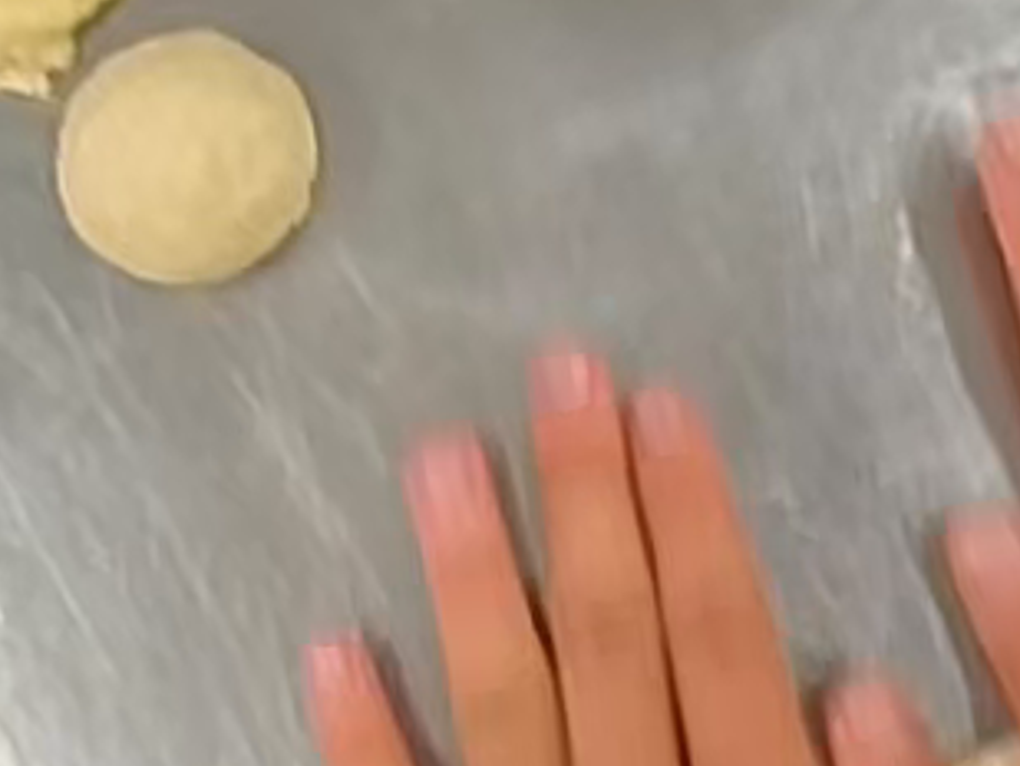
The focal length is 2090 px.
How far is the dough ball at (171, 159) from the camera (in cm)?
37.9
